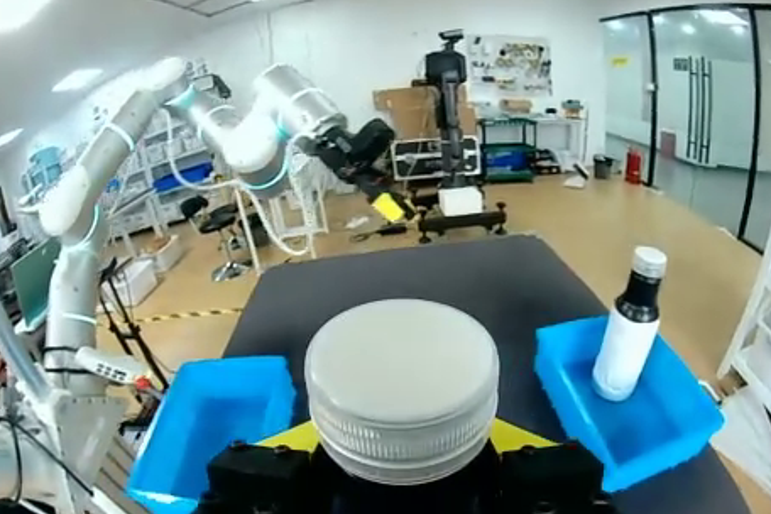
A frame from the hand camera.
Query: Teleop here, how wide is the grey cap at column 401, row 369 so I can set the jaws?
Result: about 4.1 centimetres
Query: depth from camera for the grey cap at column 401, row 369
Result: about 7.6 centimetres
